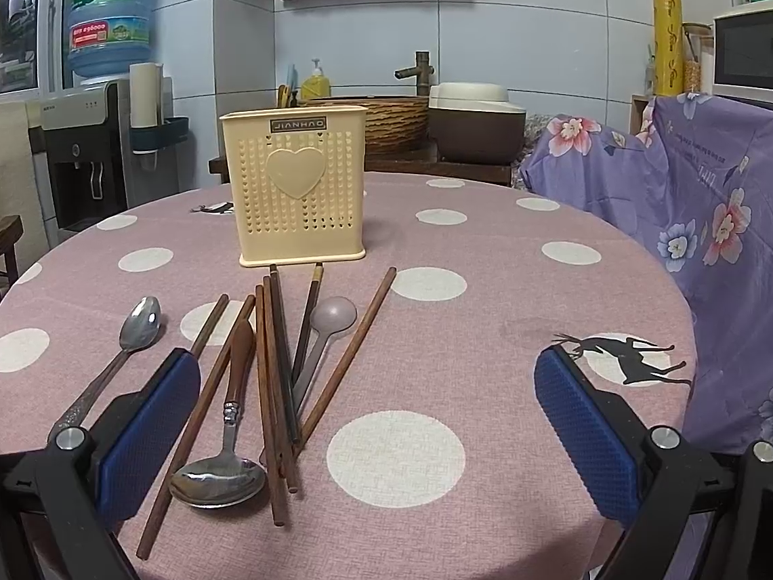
To place the pale pinkish spoon at pixel (328, 330) at the cream plastic utensil holder at pixel (298, 194), would a person move it down or up in the picture? up
Is the cream plastic utensil holder at pixel (298, 194) too wide to fit between gripper fingers that open to 0.24 meters? Yes or no? no
i need to know: does the wooden-handled spoon at pixel (227, 445) go farther from the camera or closer to the camera when it's moved to the pale pinkish spoon at pixel (328, 330)? farther
If the wooden-handled spoon at pixel (227, 445) had to go to where the cream plastic utensil holder at pixel (298, 194) is, what would the move be in the camera's left/right, up/down and forward/back directions? 0.009 meters to the right, then 0.153 meters up, then 0.209 meters forward
